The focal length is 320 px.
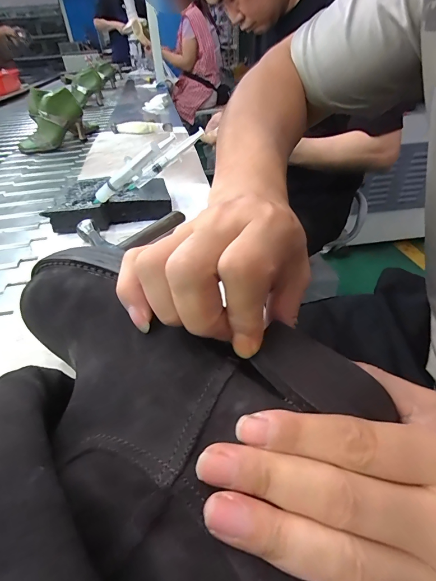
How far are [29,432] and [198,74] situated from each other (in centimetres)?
253.4

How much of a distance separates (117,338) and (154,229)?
0.842 ft

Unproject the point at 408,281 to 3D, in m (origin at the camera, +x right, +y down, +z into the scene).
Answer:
(0.264, -0.012, 0.443)

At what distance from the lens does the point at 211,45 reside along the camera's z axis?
6.831 feet

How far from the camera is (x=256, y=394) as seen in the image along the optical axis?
0.16 m

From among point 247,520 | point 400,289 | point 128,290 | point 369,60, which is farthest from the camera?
point 400,289

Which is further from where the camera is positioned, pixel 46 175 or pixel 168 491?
pixel 46 175

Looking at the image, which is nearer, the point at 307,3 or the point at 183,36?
the point at 307,3

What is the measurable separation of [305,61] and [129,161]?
221 millimetres

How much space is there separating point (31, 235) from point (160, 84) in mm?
1637

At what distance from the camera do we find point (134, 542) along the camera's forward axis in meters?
0.12

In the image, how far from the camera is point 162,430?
14.7 centimetres

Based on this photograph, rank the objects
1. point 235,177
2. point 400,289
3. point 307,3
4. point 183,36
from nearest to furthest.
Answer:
point 235,177
point 400,289
point 307,3
point 183,36

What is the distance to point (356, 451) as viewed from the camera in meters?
0.13

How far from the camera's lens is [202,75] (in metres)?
2.17

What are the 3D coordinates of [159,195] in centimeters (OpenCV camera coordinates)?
(-8.4, -13.9, 46.5)

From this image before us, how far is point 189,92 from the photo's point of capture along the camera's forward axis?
2.27 m

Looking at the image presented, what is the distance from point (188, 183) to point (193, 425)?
20.48 inches

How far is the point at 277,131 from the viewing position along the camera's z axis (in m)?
0.28

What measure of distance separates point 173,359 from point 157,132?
88.3 centimetres

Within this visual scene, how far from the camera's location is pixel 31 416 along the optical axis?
0.428 ft

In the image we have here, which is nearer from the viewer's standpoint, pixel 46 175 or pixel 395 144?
pixel 395 144

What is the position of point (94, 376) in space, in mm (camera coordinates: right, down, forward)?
(-68, 48, 176)
